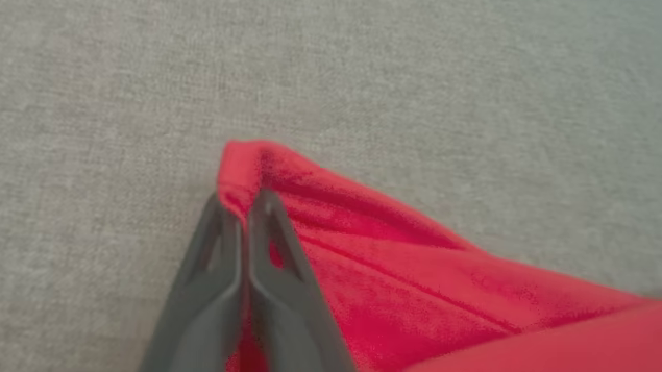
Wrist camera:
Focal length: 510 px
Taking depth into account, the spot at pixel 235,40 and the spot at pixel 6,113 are 6.2cm apart.
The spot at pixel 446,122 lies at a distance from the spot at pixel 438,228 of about 4.0cm.
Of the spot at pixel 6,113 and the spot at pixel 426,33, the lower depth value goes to the spot at pixel 6,113.
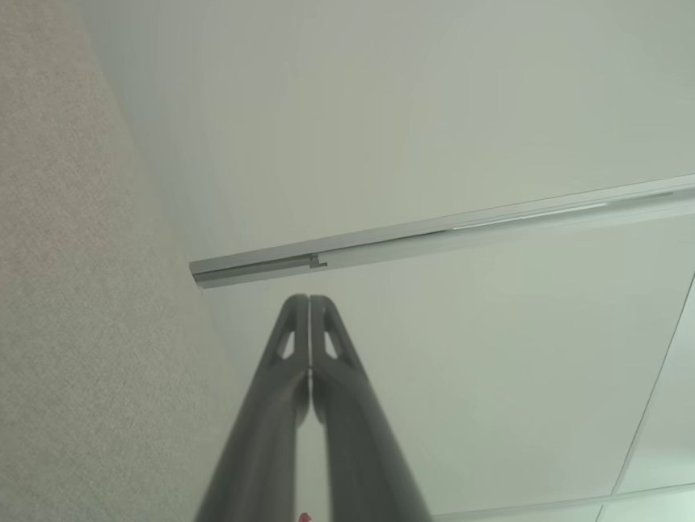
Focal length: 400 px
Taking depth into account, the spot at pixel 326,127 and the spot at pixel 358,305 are 35.6cm apart.
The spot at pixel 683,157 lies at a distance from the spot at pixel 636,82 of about 18.1cm.
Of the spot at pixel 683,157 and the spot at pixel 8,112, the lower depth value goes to the spot at pixel 8,112.
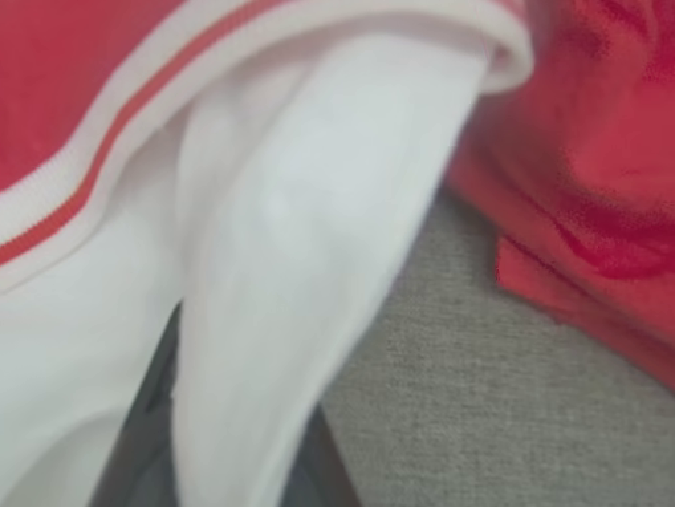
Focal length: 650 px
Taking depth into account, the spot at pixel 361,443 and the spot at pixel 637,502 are 5.9cm apart.
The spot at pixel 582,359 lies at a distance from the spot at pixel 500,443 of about 2.7cm.
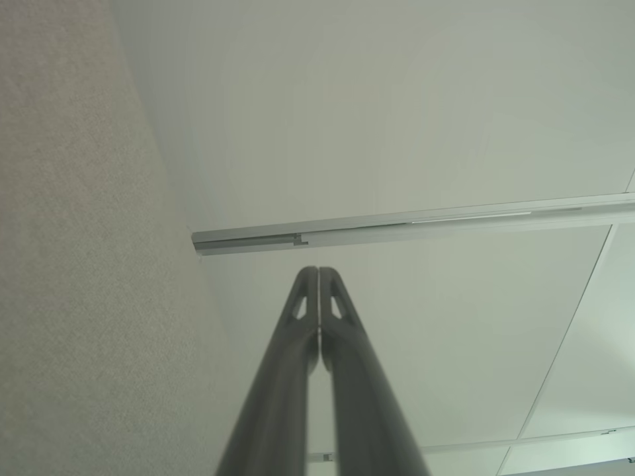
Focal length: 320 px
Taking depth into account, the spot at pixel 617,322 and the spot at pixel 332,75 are 104.9cm apart.
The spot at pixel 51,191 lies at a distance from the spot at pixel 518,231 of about 84.3cm.
